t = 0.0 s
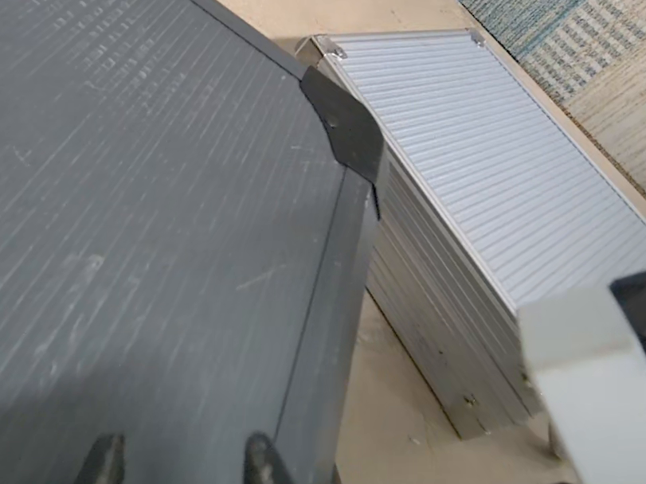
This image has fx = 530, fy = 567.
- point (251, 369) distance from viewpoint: 13 cm
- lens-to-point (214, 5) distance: 21 cm
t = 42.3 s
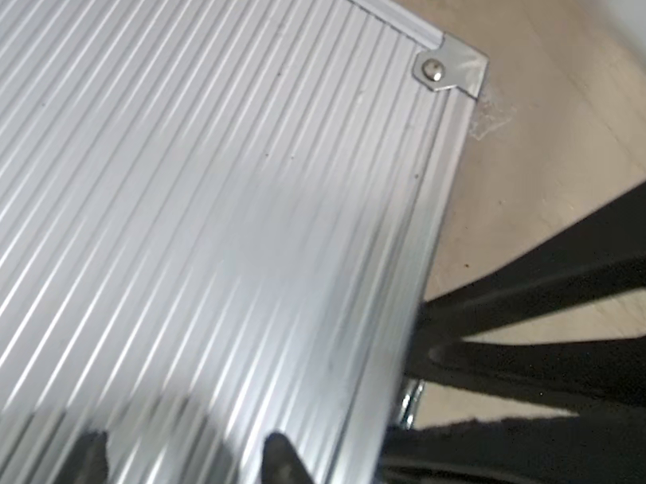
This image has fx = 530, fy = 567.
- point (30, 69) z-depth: 10 cm
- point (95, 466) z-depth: 8 cm
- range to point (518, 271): 14 cm
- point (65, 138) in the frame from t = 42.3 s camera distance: 11 cm
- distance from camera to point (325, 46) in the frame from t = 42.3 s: 14 cm
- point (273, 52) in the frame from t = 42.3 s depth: 13 cm
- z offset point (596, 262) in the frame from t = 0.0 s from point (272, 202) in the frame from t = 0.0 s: 17 cm
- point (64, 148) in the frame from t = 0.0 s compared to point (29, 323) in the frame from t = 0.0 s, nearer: point (29, 323) in the frame from t = 0.0 s
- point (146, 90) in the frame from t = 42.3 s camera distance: 12 cm
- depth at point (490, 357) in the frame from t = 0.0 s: 29 cm
